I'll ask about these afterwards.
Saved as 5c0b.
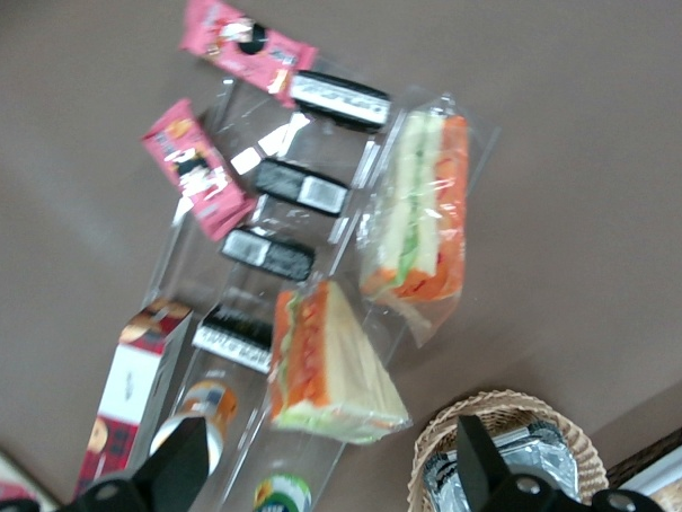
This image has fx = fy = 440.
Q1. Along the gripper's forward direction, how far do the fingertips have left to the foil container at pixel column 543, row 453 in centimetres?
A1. Around 28 centimetres

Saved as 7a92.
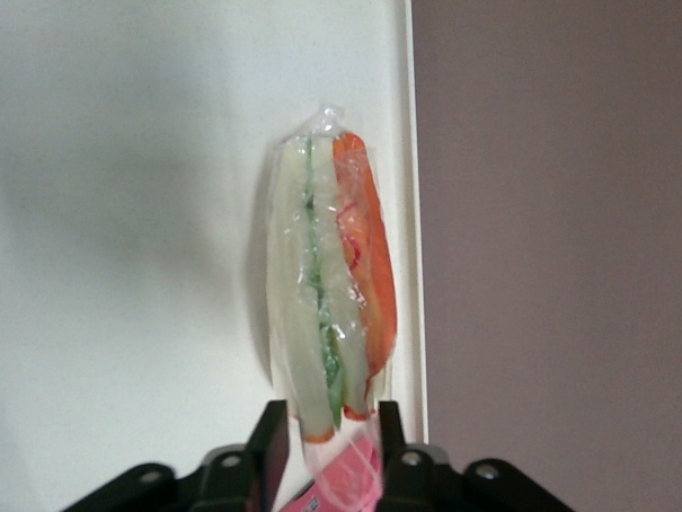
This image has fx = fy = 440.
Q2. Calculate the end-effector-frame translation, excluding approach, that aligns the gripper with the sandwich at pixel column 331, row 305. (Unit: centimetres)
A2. Left 0 centimetres and up 4 centimetres

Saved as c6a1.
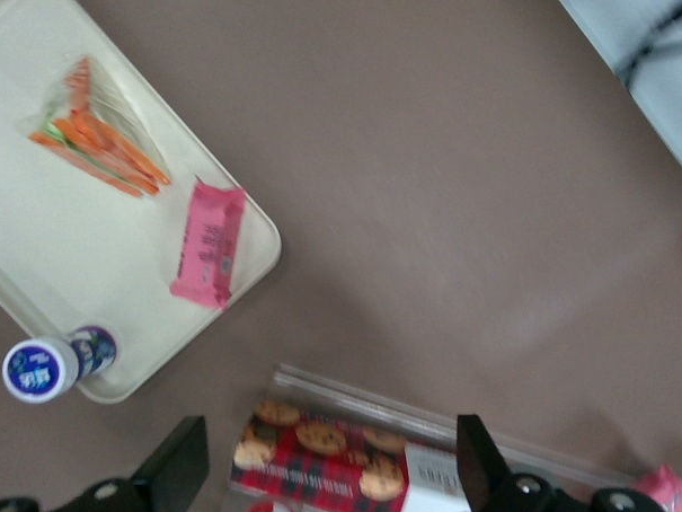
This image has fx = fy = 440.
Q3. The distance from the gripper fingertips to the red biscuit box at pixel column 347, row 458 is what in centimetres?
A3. Around 24 centimetres

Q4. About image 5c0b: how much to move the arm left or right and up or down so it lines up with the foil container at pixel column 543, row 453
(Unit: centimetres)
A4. Right 20 centimetres and down 18 centimetres

